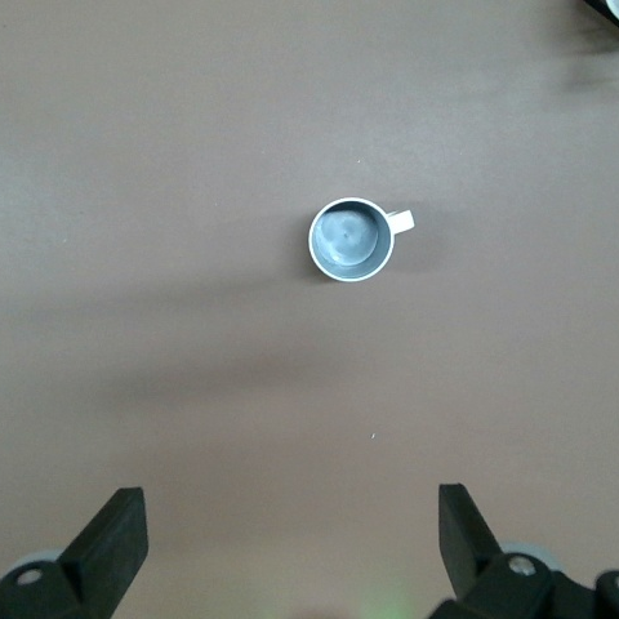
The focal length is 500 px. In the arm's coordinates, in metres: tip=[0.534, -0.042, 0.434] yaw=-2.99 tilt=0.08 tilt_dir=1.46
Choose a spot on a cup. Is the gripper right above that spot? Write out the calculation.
Cup: pixel (353, 232)
Going straight down, the gripper lands at: (321, 292)
Gap right in the image: about 0.039 m
Gap up in the image: about 0.070 m
Image right, in the arm's axes = (cos(yaw), sin(yaw)) = (cos(-2.99), sin(-2.99)) = (-0.989, -0.151)
Image up, in the arm's axes = (-sin(yaw), cos(yaw)) = (0.151, -0.989)
Move = gap right * image right + gap up * image up = 0.039 * (-0.989, -0.151) + 0.070 * (0.151, -0.989) = (-0.028, -0.075) m
Goal = tip + move = (0.534, -0.042) + (-0.028, -0.075) = (0.506, -0.117) m
Distance to move = sqrt((-0.028)^2 + (-0.075)^2) = 0.080 m
Lined up (within 0.02 m)? 0.080 >= 0.02, so no
